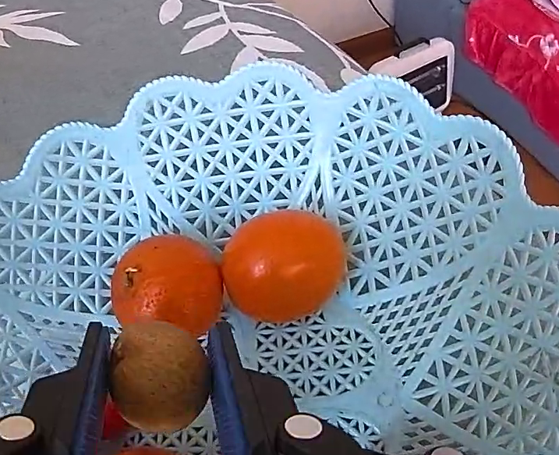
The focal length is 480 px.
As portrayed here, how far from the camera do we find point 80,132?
6.37 inches

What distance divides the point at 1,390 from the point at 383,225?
14.6 centimetres

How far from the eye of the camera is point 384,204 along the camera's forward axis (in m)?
0.17

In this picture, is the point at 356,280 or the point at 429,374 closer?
the point at 429,374

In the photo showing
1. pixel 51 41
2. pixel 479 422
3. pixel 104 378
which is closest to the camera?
pixel 104 378

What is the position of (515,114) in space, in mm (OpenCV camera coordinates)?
(680, -300, 1207)

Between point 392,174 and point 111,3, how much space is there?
0.932ft

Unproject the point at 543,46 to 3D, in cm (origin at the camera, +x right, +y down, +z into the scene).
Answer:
(69.7, -43.3, 102.5)

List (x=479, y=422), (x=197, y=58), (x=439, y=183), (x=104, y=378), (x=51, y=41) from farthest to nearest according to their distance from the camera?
(x=51, y=41) > (x=197, y=58) > (x=439, y=183) > (x=479, y=422) > (x=104, y=378)

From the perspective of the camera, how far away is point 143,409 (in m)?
0.10

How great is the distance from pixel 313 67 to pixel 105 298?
168 mm

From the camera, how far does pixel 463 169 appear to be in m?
0.15

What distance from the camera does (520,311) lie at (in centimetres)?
13.6

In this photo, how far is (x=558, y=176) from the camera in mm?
1158

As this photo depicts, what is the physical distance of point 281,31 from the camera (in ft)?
0.94

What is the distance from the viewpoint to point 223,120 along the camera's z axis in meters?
0.17

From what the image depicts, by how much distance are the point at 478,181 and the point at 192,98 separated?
4.14 inches

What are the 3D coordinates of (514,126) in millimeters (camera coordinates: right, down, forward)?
(686, -271, 1237)

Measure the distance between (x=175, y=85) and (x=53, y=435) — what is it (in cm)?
13.1

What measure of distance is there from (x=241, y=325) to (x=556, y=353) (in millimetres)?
108

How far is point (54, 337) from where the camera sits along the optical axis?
6.22 inches

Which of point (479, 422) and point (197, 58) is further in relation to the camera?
point (197, 58)

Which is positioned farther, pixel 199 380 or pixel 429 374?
pixel 429 374
